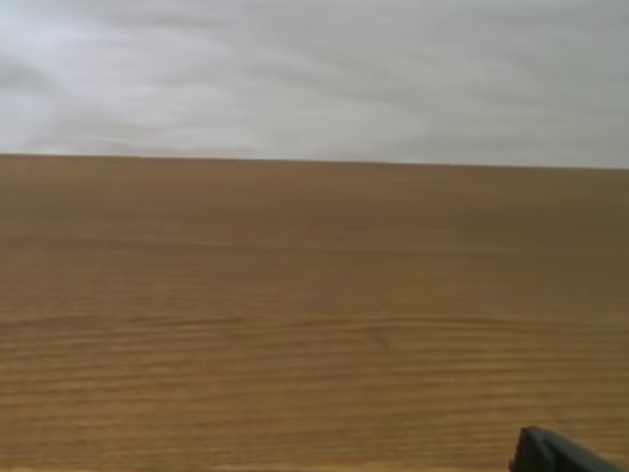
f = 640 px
Tell me how far into the scene the white backdrop at (360, 32) sits, measured from the camera.
Answer:
23.8 in
Camera-to-surface at (6, 154) range?
Answer:
22.8 in
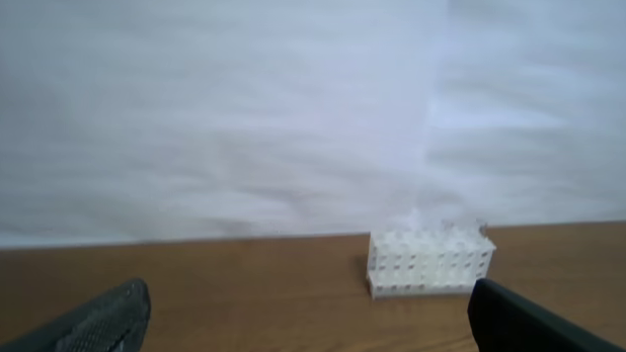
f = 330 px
Tell me how far into the scene the rack at (431, 262) sits, measured from the camera.
Answer:
19.4 in
Camera-to-surface at (390, 50) range?
Answer:
21.0 in
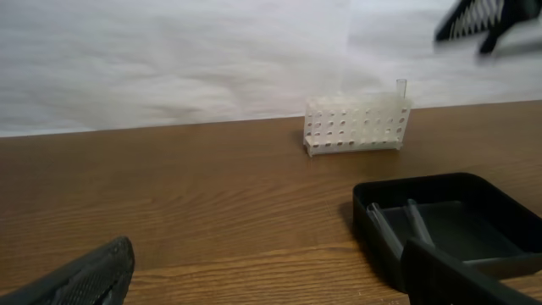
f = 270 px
Tell me how far into the scene the surface at (408, 107) sits, measured from the camera.
Answer:
18.8 in
Camera-to-surface at (357, 141) range?
Answer:
19.7 in
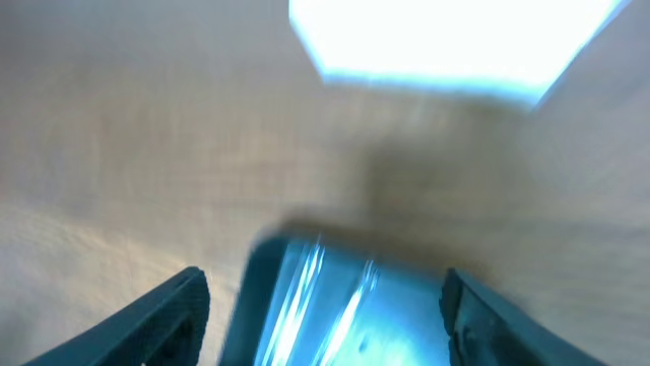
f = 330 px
Tell me how far into the scene the white rack at (446, 37) sits, measured from the camera.
Answer:
8.8 in
Camera-to-surface at (478, 176) range?
Answer:
9.8 in
